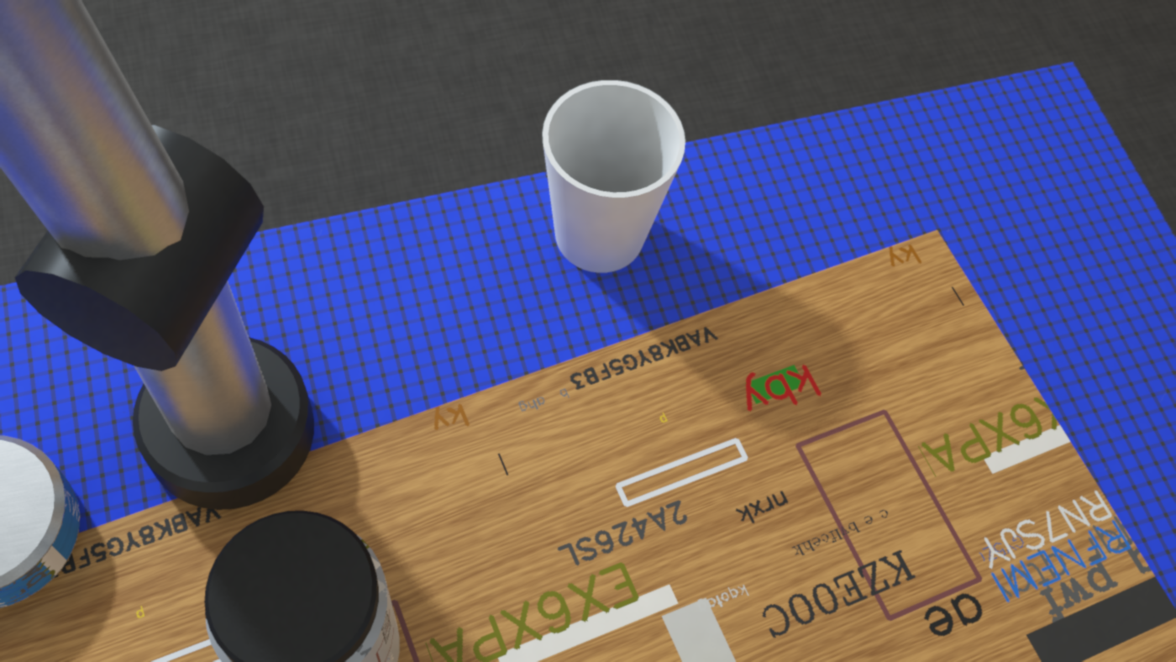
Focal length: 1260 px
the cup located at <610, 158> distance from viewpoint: 0.75 meters
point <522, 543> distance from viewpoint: 0.68 meters
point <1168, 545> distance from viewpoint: 0.70 meters
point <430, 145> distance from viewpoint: 1.60 meters
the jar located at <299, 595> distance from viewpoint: 0.54 meters
